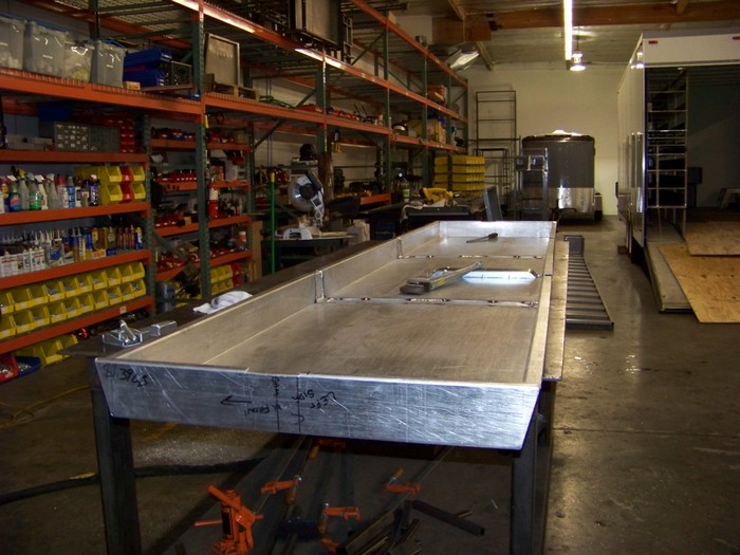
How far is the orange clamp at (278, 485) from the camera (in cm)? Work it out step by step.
Opposite edges: (260, 489), (301, 480)
Physical span across the line of sight ≈ 19.2 cm
Apparent span = √((301 − 260)² + (489 − 480)²) = 42 px
Focal length ≈ 770 px
Distance from the camera = focal length × physical span / apparent span = 770 × 19.2 / 42 = 352.0 cm
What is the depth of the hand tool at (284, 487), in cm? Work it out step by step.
Opposite edges: (261, 489), (297, 489)
Physical span across the line of sight ≈ 16.5 cm
Apparent span = 297 − 261 = 36 px
Distance from the camera = focal length × physical span / apparent span = 770 × 16.5 / 36 = 352.9 cm
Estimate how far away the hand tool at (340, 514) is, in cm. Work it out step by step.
Opposite edges: (318, 526), (359, 510)
Physical span across the line of sight ≈ 18.9 cm
Apparent span = √((359 − 318)² + (526 − 510)²) = 44 px
Distance from the camera = focal length × physical span / apparent span = 770 × 18.9 / 44 = 330.7 cm
